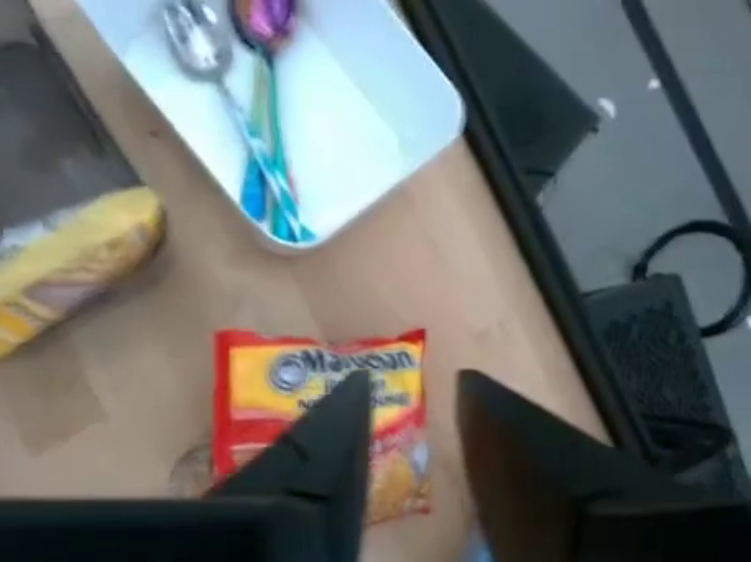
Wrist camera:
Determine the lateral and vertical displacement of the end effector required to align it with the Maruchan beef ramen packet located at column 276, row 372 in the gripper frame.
Left: 0.057 m, down: 0.083 m.
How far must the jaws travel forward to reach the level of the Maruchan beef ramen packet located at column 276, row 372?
Around 0.160 m.
